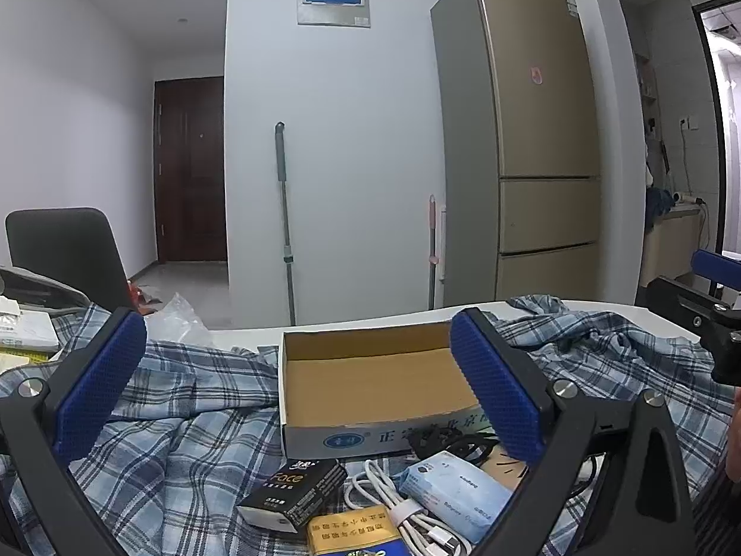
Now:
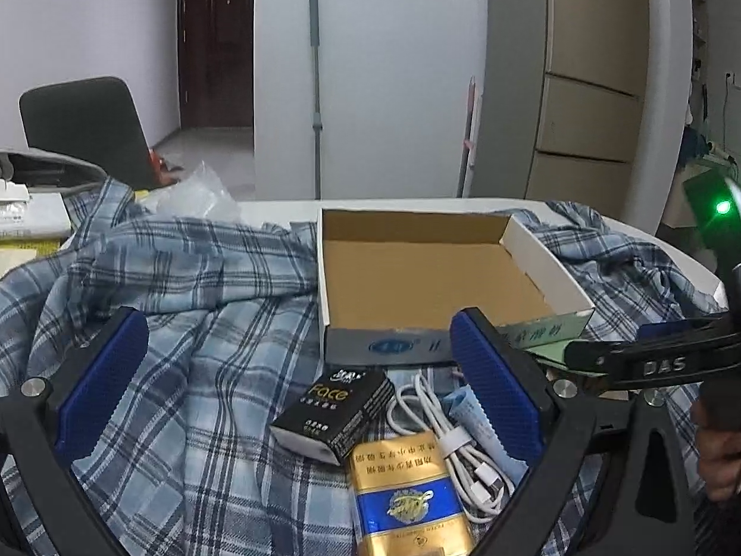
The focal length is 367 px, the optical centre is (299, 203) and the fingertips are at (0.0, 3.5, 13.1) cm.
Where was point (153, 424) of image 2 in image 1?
[134, 503]
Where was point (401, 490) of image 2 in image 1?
[354, 551]
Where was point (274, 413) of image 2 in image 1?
[241, 497]
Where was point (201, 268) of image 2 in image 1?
[176, 384]
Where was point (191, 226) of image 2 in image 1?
[167, 348]
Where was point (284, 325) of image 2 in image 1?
[251, 431]
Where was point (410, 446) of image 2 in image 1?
[362, 516]
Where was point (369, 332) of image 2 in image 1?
[323, 429]
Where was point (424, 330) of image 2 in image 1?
[373, 424]
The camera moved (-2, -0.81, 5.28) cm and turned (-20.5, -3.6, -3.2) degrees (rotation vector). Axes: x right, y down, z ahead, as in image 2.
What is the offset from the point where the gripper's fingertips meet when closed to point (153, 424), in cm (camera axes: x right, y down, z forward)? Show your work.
Match in image 1: (134, 503)
Lens distortion: too large to triangulate
Depth by eye: about 17.8 cm
Right of the camera: about -8.8 cm
Down from the camera: about 13.3 cm
Offset = (right, down, depth) - fingertips = (-8.8, 13.3, 17.8) - (0.0, 3.5, 13.1) = (-8.8, 9.8, 4.7) cm
Would closing now pinch that exact spot? no
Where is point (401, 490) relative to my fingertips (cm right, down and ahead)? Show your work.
Match in image 1: (354, 551)
Lens distortion: too large to triangulate
Depth by eye: about 14.0 cm
Right of the camera: about 5.2 cm
Down from the camera: about 14.7 cm
Offset = (right, down, depth) - fingertips = (5.2, 14.7, 14.0) - (0.0, 3.5, 13.1) = (5.2, 11.2, 0.9) cm
Would closing now pinch that exact spot? no
